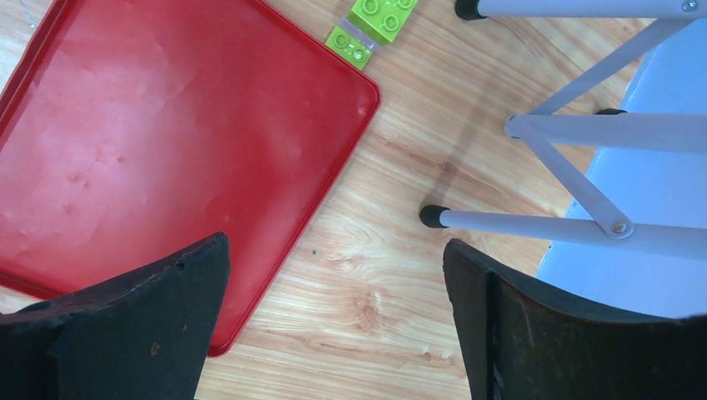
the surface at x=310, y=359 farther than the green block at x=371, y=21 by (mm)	99
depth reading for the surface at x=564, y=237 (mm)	196
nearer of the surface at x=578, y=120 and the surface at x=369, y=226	surface at x=578, y=120
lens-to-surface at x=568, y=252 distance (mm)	384
